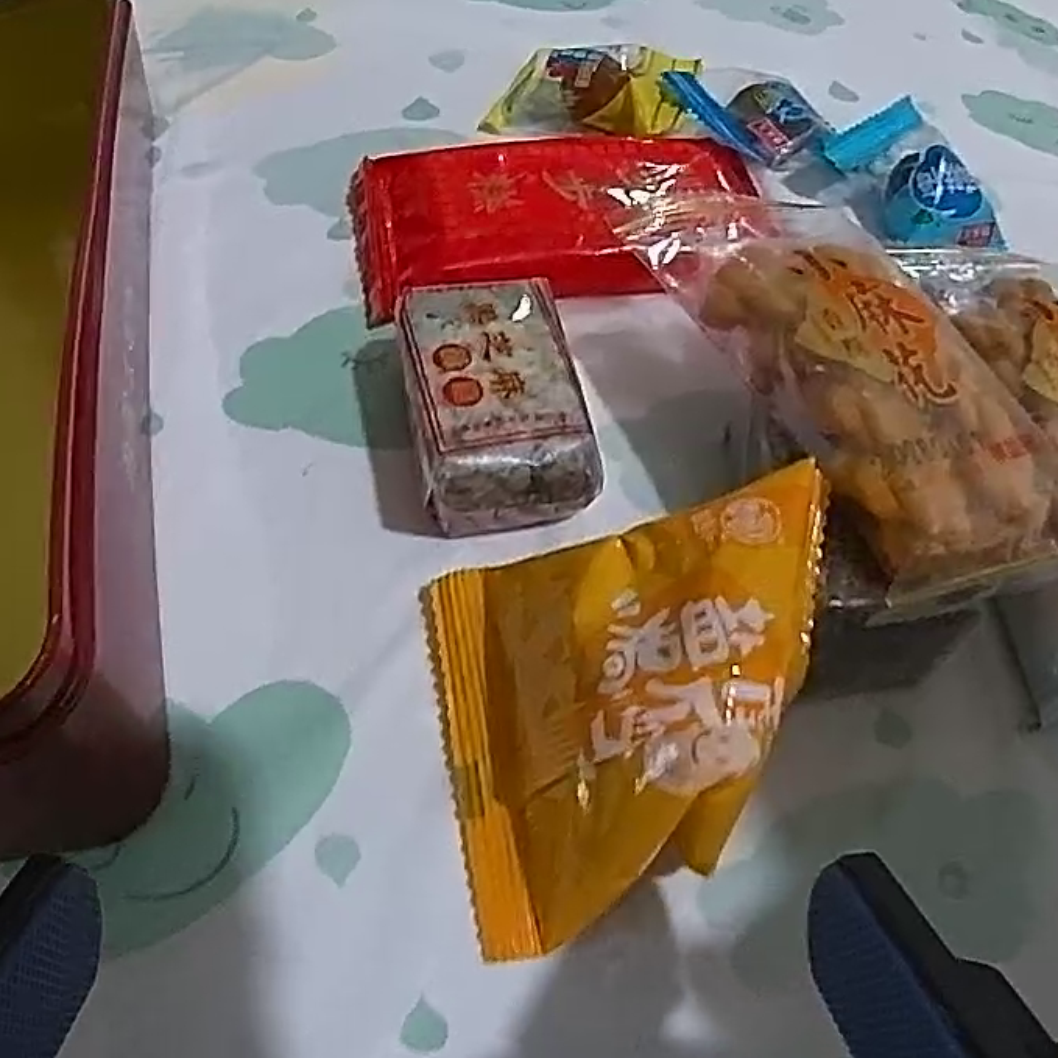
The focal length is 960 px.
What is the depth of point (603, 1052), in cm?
13.7
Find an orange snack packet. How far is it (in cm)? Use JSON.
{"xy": [616, 684], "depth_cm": 13.4}
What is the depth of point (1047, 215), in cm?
25.3
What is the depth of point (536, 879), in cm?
14.7
